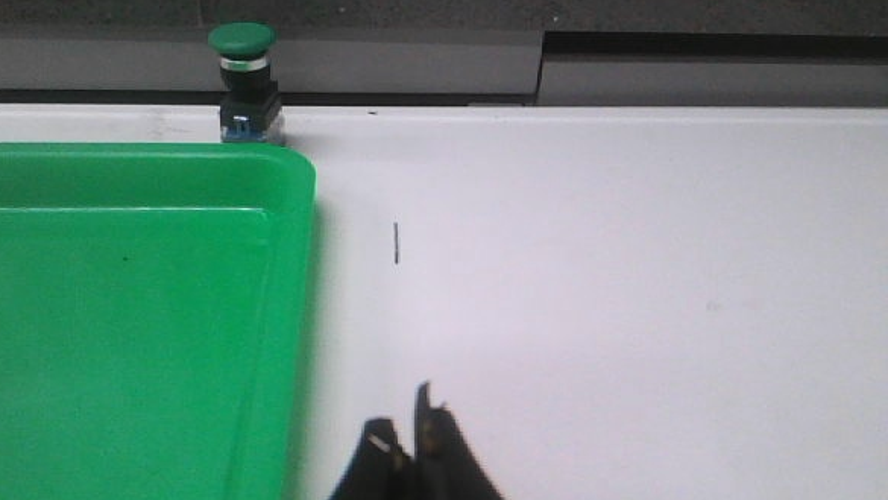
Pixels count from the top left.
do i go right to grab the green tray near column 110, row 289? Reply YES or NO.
NO
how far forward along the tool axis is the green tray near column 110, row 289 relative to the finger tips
22.9 centimetres
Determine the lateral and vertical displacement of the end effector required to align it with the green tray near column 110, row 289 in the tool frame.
left by 14.0 centimetres; down by 6.3 centimetres
